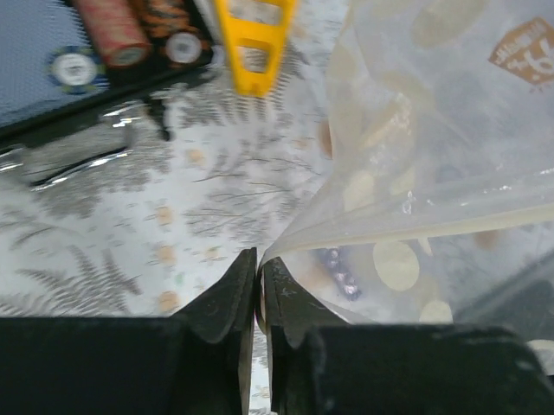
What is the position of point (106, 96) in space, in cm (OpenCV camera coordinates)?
(-13.5, -8.8, 28.9)

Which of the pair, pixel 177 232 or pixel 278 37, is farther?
pixel 278 37

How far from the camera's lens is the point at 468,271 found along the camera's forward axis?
0.442 meters

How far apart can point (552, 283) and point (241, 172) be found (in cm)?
42.6

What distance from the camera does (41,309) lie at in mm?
293

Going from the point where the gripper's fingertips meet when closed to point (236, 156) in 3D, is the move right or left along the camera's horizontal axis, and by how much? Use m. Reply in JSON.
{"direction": "left", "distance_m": 0.032}

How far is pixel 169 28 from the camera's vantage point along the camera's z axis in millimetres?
315

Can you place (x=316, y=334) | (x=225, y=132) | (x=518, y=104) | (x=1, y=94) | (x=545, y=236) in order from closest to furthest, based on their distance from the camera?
(x=316, y=334)
(x=518, y=104)
(x=1, y=94)
(x=225, y=132)
(x=545, y=236)

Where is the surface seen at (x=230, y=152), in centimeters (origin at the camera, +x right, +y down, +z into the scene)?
(-4.5, -5.3, 36.0)

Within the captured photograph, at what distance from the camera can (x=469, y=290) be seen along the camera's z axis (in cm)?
43.9

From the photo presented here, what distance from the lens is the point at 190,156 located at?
1.138 feet

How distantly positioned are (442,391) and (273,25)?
40.1 centimetres

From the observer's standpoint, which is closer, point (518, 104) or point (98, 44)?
point (518, 104)

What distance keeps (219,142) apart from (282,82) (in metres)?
0.095

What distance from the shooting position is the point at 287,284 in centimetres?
10.4

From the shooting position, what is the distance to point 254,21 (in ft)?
1.249

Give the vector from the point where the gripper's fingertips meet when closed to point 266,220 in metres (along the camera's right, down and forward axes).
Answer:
(-0.003, -0.008, 0.216)

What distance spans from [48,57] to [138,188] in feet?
0.410

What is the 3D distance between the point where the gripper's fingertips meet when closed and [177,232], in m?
0.205

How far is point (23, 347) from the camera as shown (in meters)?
0.031

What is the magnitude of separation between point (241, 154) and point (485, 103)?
22.1 cm

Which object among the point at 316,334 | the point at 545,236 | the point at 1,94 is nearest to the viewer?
the point at 316,334

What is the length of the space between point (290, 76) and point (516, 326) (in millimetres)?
396

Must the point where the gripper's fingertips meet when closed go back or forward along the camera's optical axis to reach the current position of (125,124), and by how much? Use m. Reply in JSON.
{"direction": "forward", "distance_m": 0.155}

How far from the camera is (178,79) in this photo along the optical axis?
0.313 m

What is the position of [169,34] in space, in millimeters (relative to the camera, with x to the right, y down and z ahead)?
(-95, -153, 324)

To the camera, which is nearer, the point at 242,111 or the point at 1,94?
the point at 1,94
